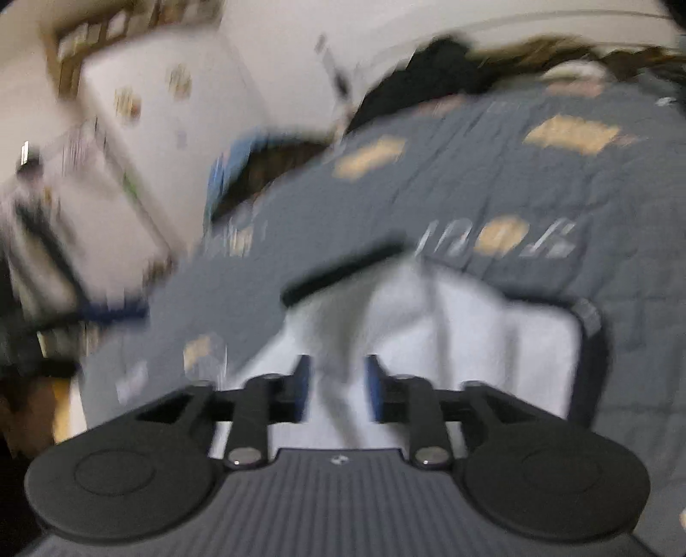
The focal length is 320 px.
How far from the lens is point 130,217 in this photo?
6.378 ft

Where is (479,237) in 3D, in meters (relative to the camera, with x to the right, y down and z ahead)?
(0.159, -0.056, 0.333)

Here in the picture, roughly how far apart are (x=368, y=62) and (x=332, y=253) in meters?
1.67

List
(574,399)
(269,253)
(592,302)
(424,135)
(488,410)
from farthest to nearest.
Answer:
(424,135) > (269,253) > (592,302) > (574,399) > (488,410)

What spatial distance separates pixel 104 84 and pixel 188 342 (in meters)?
2.10

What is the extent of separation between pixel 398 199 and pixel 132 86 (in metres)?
2.12

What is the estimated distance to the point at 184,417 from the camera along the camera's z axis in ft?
0.22

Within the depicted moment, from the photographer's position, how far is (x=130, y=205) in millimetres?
1927

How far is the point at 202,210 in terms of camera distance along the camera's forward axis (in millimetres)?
2029

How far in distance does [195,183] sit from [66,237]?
1054 millimetres

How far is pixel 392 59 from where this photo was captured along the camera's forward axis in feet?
4.66

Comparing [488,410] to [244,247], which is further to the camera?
[244,247]

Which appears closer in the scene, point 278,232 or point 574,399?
point 574,399

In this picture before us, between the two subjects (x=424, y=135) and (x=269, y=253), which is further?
(x=424, y=135)

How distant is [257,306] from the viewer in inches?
16.69

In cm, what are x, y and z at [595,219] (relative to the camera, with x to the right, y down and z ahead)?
(28.5, -7.5, 26.2)

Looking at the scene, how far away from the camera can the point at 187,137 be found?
1846mm

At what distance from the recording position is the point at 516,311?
203 mm

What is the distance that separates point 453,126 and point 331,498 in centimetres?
89.7

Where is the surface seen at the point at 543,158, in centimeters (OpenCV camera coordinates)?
(33.7, -21.1, 41.5)

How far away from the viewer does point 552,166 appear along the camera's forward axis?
0.39 m

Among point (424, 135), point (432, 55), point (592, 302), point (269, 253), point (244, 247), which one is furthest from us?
point (432, 55)

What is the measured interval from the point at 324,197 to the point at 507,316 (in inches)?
21.26
